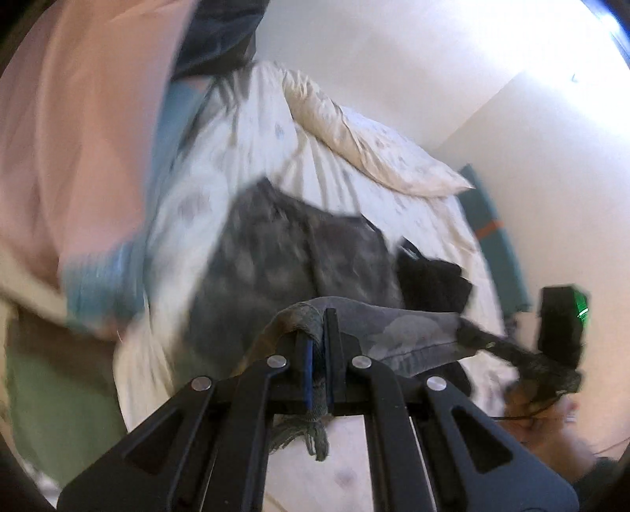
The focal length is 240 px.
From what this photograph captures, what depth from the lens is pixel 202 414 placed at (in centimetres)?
5.3

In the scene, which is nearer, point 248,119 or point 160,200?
point 160,200

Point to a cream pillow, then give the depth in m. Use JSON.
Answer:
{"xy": [354, 134], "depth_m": 0.759}

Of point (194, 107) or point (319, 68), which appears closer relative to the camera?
point (194, 107)

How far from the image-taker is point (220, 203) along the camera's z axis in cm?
39.8

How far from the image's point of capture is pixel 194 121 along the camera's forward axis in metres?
0.39

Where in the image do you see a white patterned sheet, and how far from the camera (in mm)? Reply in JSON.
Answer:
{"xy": [252, 150], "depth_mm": 494}

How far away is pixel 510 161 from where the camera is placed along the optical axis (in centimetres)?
104.6

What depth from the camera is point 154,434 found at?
4.1 centimetres

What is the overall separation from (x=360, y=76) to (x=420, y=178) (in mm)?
690

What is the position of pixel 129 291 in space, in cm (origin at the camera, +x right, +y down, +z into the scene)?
(-23.9, 4.5, 24.5)

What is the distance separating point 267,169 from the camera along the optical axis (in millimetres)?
534

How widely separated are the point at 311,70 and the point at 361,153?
25.40 inches

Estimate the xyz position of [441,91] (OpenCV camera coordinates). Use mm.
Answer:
(787, -1027, 1092)

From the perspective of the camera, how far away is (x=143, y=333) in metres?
0.26

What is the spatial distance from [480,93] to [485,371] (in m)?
1.64

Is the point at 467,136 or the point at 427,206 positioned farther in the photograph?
the point at 467,136

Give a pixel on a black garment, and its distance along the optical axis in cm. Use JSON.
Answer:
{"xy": [429, 280], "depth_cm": 55.5}

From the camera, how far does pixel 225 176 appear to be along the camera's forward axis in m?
0.42

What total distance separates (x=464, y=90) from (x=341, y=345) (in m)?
1.75
